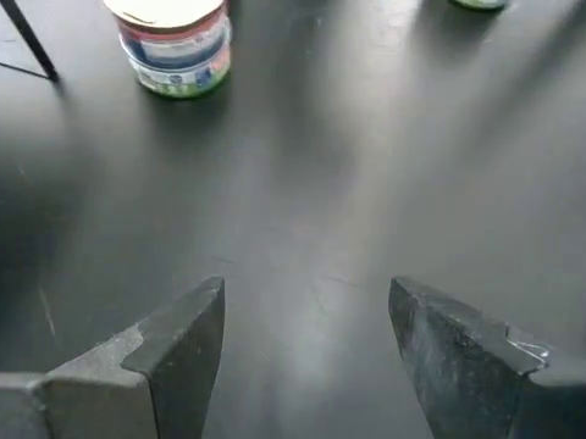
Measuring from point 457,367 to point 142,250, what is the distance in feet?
0.77

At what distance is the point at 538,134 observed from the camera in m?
0.34

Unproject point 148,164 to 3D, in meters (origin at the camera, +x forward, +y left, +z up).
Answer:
(0.295, 0.110, 0.042)

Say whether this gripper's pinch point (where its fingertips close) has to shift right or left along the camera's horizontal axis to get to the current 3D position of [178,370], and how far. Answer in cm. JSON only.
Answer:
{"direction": "left", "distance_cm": 2.5}

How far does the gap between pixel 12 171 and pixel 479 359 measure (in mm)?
325

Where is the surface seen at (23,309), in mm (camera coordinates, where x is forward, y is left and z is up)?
(243, 173, -58)

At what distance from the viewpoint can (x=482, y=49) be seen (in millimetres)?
379

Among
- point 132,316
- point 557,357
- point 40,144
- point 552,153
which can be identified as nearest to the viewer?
point 557,357

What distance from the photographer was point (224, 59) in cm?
31.5

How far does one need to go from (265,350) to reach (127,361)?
20.2 centimetres

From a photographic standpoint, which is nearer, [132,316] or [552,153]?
[132,316]

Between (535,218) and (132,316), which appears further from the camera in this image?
(535,218)

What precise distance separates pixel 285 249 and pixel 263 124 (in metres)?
0.11

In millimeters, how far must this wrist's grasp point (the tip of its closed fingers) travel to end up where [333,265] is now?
171

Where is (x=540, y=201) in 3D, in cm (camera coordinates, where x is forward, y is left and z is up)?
(31.8, -19.4, 1.4)

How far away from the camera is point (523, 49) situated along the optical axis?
385mm

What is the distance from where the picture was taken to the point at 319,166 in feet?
1.01

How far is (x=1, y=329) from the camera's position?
0.24m

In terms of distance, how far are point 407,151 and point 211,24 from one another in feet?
0.58

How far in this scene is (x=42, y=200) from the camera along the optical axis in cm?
27.4

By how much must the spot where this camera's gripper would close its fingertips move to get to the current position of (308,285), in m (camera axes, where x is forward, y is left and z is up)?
(0.161, -0.005, -0.025)

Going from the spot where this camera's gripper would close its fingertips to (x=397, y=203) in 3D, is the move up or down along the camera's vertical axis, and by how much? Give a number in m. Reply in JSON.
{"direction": "up", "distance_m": 0.033}

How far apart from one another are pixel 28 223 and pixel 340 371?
0.23m

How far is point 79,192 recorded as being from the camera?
280 millimetres

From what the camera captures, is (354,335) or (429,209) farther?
(429,209)

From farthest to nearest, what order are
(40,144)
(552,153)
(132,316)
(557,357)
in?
(552,153) > (40,144) > (132,316) > (557,357)

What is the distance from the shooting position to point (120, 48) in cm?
33.7
